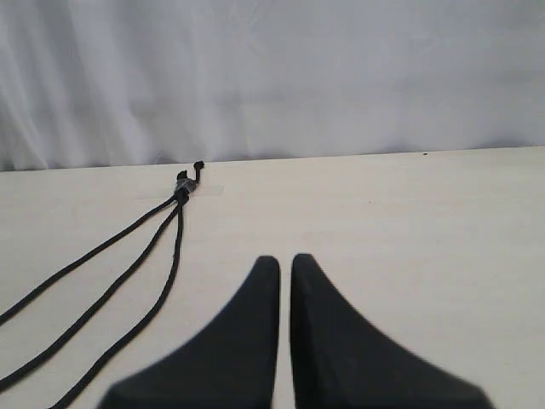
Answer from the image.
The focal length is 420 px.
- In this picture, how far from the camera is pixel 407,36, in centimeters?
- Pixel 407,36 sits about 63.1 centimeters away.
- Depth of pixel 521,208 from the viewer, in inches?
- Estimated at 20.6 inches.
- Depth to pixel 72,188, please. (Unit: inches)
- Roughly 28.4 inches from the viewpoint.
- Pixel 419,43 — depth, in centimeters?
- It's about 63.5 centimeters away.
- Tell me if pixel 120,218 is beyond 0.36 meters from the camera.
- yes
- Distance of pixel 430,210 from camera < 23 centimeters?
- no
